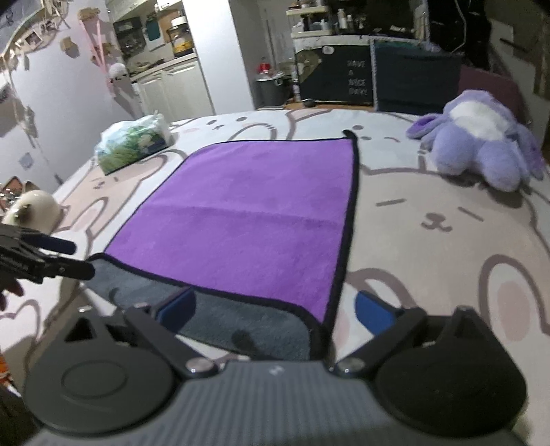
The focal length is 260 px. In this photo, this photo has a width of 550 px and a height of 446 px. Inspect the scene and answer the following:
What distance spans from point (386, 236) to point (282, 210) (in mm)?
115

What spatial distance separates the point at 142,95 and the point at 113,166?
2530 mm

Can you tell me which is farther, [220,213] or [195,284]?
[220,213]

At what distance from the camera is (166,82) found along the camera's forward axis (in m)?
2.11

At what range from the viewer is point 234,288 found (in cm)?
22.0

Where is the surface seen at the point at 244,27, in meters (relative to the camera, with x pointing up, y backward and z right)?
(1.728, -1.625, -0.260)

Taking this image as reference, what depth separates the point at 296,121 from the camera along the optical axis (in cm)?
47.0

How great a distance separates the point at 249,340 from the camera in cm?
17.7

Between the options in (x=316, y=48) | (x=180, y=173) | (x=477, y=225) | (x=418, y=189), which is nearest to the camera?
(x=477, y=225)

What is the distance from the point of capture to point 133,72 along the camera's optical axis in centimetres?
236.9

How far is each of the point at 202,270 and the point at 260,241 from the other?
6.4cm

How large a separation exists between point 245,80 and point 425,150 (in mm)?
1999

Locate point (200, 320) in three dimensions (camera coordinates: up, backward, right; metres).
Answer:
(-0.071, -0.192, -0.061)

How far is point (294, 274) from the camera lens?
22.0 centimetres

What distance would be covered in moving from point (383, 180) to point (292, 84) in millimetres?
2131

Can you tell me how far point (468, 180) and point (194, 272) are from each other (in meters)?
0.36

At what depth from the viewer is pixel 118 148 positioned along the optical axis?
461mm

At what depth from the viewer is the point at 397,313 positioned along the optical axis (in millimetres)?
94

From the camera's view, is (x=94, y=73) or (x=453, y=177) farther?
(x=94, y=73)

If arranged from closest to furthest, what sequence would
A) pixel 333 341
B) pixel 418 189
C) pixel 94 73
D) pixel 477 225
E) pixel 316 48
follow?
pixel 333 341, pixel 477 225, pixel 418 189, pixel 94 73, pixel 316 48

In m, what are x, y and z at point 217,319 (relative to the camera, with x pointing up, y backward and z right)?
(-0.068, -0.190, -0.046)

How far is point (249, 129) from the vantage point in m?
0.48

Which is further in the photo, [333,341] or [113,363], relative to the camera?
[333,341]
